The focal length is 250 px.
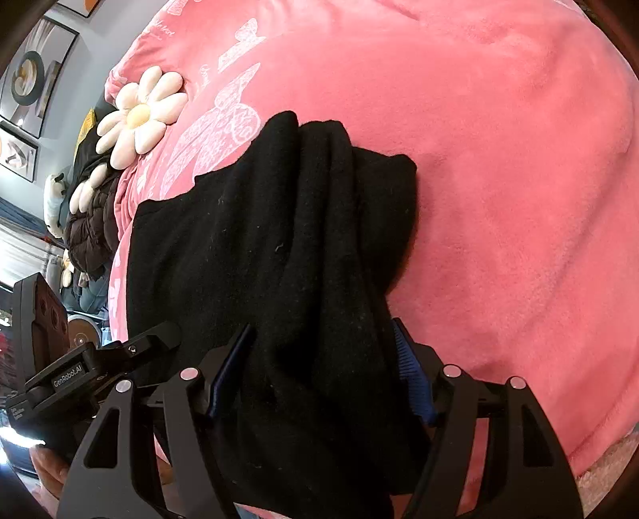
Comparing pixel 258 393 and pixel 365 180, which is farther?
pixel 365 180

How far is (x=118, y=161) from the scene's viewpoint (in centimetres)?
69.8

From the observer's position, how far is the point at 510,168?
0.105 m

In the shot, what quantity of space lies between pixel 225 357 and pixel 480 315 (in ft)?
0.383

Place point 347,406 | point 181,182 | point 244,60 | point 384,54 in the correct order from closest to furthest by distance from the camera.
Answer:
point 347,406 → point 384,54 → point 181,182 → point 244,60

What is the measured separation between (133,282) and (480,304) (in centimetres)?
25.1

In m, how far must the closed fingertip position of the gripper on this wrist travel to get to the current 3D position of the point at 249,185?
0.093

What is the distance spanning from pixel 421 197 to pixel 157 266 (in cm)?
19.9

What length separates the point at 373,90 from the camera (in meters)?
0.170

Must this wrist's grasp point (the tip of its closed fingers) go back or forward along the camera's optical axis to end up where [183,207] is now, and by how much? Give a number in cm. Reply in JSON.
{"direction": "forward", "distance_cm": 5.8}

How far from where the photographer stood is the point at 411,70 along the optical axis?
16.3cm

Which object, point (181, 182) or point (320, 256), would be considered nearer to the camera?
point (320, 256)

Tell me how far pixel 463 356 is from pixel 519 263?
5.5cm

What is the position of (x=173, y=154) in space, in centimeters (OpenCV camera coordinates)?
(-27.1, -19.8, 37.0)

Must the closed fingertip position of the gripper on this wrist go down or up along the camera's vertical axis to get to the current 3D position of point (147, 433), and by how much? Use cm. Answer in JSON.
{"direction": "down", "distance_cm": 2.4}

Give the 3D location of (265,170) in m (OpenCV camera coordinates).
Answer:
(-0.031, -0.053, 0.135)

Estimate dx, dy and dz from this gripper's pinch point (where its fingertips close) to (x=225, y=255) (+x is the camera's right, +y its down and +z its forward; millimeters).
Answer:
(-56, -40, 8)

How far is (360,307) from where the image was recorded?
3.95 inches

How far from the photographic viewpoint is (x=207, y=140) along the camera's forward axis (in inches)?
10.94

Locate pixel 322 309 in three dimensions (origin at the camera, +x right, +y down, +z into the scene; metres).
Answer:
(0.002, 0.021, 0.105)

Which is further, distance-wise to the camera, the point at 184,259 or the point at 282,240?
the point at 184,259

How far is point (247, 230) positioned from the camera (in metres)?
0.137

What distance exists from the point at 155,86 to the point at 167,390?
1.249 m

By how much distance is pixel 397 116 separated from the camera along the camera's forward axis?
0.151m

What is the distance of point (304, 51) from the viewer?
0.878ft

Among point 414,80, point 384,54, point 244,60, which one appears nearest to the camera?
point 414,80
